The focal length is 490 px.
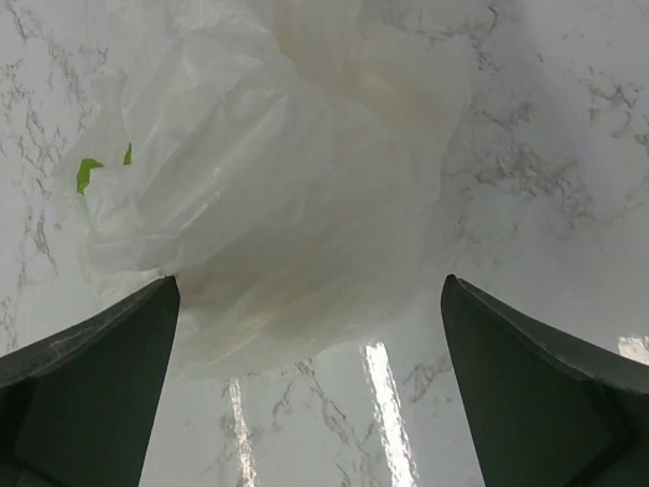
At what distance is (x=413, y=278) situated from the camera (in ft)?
0.75

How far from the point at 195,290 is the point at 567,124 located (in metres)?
0.17

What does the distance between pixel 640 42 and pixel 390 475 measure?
21.7cm

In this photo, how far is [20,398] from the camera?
0.07m

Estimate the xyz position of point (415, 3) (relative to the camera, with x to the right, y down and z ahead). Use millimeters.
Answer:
(46, -122, 240)

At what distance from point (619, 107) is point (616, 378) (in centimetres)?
16.3

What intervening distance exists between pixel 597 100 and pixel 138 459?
21.2 cm

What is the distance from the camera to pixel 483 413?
112mm

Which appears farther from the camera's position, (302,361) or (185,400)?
(185,400)

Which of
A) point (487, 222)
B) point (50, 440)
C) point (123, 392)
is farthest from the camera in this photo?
point (487, 222)

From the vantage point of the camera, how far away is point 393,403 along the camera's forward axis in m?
0.23

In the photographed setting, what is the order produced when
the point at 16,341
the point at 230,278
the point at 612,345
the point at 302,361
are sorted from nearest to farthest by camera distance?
the point at 230,278, the point at 612,345, the point at 302,361, the point at 16,341

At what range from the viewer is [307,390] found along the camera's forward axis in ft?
0.83

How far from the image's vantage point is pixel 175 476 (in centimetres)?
28.7

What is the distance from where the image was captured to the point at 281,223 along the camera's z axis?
13.2cm

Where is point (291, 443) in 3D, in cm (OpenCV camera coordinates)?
(-1.7, 10.3, 25.4)

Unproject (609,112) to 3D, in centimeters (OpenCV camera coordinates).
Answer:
(11.8, -5.5, 19.9)

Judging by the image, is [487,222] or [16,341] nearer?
[487,222]

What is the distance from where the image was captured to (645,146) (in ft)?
0.63

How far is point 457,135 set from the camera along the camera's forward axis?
0.23m

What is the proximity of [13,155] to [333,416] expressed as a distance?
0.34m

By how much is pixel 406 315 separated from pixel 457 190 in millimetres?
63

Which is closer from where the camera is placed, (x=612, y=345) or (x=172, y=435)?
(x=612, y=345)
